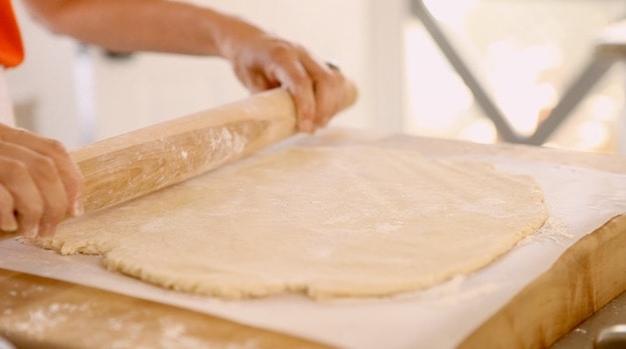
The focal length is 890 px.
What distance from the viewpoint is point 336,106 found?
146 centimetres

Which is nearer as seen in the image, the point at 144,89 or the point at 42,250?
the point at 42,250

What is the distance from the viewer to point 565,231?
3.22ft

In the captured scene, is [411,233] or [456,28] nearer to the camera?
[411,233]

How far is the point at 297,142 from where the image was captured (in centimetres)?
147

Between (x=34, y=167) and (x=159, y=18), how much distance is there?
73 centimetres

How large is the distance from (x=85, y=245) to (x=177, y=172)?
207mm

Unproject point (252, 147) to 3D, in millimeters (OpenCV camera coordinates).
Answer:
(-89, -40, 1315)

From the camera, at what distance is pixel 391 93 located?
12.5 feet

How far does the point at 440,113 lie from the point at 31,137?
10.2ft

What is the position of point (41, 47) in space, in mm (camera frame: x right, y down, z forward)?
(-818, -383, 2684)

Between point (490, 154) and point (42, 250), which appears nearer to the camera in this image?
point (42, 250)

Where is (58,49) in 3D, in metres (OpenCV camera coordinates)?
(-0.78, -0.38, 2.72)

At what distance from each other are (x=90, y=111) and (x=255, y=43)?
1.38 m

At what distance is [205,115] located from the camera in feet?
4.13

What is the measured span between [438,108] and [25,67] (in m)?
1.92

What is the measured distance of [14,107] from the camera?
2.58 meters

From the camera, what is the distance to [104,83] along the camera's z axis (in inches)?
108

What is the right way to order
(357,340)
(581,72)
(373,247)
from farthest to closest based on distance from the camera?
(581,72) → (373,247) → (357,340)

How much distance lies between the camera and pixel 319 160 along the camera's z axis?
4.31ft

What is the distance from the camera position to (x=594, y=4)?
342cm

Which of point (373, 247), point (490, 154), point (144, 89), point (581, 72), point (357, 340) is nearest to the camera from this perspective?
point (357, 340)

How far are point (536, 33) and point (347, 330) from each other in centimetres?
305
